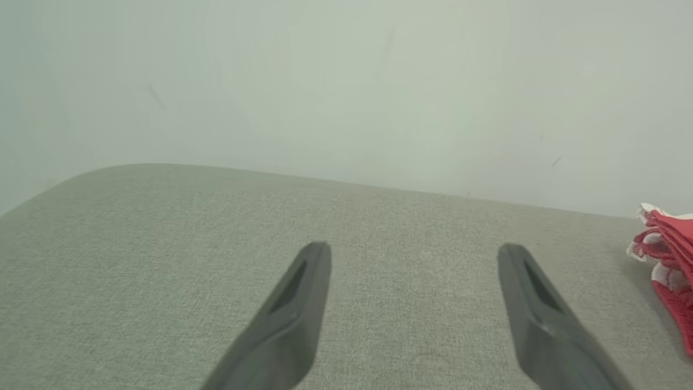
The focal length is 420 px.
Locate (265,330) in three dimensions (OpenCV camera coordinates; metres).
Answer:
(-0.016, 0.026, 0.081)

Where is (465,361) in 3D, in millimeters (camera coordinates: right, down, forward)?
(69, 96, 228)

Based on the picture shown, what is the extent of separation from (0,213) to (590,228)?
0.902 m

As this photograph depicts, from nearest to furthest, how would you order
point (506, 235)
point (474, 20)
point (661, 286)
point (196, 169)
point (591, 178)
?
1. point (661, 286)
2. point (506, 235)
3. point (196, 169)
4. point (474, 20)
5. point (591, 178)

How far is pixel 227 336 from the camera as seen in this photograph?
0.246 metres

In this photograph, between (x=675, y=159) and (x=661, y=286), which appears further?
(x=675, y=159)

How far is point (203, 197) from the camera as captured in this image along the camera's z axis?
1.348 feet

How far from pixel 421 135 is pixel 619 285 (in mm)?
368

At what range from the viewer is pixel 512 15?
544 millimetres

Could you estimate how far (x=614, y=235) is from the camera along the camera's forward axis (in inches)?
15.20

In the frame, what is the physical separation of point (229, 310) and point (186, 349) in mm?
36

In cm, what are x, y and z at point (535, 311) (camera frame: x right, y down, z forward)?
(3.8, 2.3, 7.9)

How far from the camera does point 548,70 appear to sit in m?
0.561

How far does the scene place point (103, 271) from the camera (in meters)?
0.304

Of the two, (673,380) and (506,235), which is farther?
(506,235)

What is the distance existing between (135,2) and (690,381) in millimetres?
712

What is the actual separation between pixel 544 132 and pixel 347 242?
1.329 feet

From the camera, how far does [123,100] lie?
65.3cm

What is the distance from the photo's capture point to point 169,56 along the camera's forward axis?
0.621 m

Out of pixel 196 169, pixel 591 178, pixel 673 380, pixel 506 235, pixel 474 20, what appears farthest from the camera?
pixel 591 178

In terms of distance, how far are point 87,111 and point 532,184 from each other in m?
0.670

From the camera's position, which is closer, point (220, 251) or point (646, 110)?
point (220, 251)

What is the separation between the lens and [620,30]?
0.531 metres
